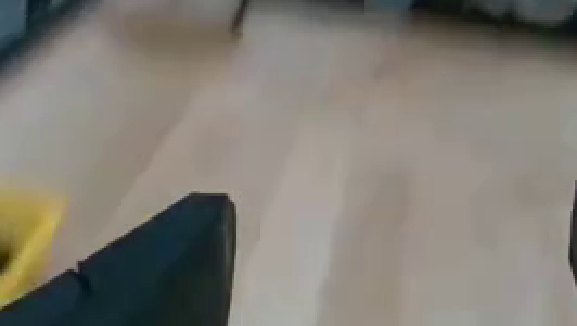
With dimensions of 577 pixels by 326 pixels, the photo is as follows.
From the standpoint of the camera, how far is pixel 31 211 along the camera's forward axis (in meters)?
0.386

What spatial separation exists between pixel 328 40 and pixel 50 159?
0.310 m

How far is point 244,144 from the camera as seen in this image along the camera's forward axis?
1.761ft

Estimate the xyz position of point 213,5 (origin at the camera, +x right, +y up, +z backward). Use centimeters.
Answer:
(-7.0, 14.9, -66.0)

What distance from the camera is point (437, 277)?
1.443 ft

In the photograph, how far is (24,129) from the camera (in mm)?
524

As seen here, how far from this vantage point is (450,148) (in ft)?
1.830

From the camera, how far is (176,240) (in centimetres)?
8.5

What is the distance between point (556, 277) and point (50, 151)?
352 millimetres

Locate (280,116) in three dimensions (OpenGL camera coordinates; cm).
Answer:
(-0.5, 3.9, -57.4)

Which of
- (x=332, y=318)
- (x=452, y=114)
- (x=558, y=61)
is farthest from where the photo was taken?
(x=558, y=61)

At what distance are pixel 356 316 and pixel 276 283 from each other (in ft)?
0.166

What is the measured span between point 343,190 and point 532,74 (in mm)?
290

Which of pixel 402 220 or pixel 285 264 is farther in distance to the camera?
pixel 402 220

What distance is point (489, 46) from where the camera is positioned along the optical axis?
72.2 centimetres

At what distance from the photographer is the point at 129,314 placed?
68 mm

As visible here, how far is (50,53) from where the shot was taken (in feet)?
2.039

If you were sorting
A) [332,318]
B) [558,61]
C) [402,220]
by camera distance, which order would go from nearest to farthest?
[332,318]
[402,220]
[558,61]

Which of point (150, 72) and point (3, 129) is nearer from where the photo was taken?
point (3, 129)

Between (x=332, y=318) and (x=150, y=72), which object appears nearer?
(x=332, y=318)

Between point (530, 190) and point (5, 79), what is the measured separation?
1.385ft

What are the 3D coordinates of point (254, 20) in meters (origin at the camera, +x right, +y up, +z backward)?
(-0.034, 0.146, -0.715)

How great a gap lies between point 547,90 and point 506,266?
0.875 ft
